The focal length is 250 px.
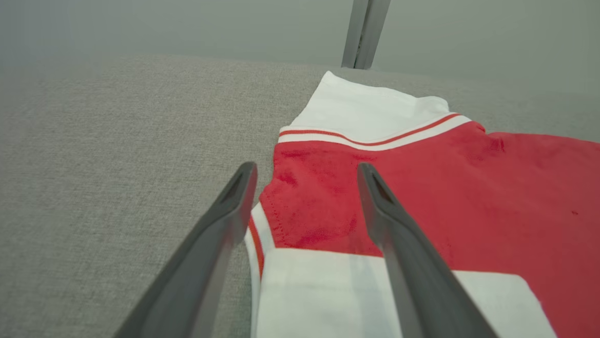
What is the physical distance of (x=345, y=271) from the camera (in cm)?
13.0

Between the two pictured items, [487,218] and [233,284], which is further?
[487,218]

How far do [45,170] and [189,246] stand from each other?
0.575 feet

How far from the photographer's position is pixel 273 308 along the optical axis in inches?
4.76

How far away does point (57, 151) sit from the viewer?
176 millimetres

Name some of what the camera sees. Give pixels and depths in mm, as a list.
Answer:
- grey post (370,23): 536 mm

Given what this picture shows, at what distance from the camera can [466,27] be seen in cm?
54.1

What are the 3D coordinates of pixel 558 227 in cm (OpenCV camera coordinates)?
(17.1, 3.9, 15.7)

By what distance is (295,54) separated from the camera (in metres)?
0.58

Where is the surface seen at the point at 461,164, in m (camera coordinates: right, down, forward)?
(0.120, -0.003, 0.182)

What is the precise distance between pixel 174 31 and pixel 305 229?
1.929 feet

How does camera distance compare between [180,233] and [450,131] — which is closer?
[180,233]

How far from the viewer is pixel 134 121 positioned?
202 millimetres

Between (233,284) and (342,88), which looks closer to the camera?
(233,284)

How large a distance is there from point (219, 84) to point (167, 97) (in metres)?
0.05

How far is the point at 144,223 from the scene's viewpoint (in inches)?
5.69

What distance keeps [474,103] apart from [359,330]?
26.1 centimetres

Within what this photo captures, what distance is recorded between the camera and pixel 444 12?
1.696ft
